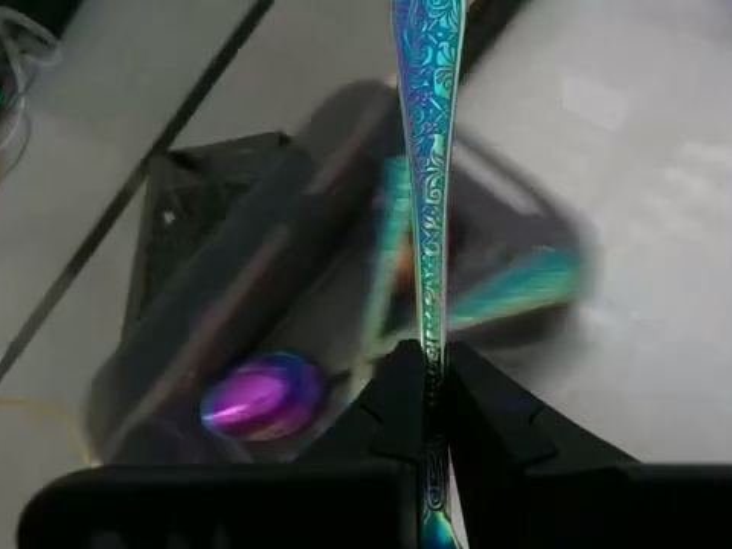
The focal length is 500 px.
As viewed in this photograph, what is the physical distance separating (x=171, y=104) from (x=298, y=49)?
1.610 feet

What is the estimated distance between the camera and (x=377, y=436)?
0.065 meters

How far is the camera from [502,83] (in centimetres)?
27.6

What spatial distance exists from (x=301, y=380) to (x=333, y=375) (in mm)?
18

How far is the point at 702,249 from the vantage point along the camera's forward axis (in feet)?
0.703

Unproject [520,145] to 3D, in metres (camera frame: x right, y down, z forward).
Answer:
(0.083, -0.069, 0.262)

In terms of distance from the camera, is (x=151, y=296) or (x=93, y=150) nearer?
(x=151, y=296)

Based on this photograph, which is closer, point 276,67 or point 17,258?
point 276,67

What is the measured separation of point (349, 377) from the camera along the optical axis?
0.268 m

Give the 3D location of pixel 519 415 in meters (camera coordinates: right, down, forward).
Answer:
(0.022, 0.020, 0.070)

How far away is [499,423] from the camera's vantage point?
6.8 cm

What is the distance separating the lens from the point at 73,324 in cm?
160.2

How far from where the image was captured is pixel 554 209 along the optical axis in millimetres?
247

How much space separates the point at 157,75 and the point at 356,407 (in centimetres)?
192.5

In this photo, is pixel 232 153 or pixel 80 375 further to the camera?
pixel 80 375

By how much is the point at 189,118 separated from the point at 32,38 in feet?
3.271

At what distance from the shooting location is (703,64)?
0.766 feet

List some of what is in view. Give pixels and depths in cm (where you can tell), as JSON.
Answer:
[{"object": "purple spoon bowl", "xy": [263, 398], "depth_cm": 26.5}, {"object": "iridescent blue-green spoon", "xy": [427, 153]}]
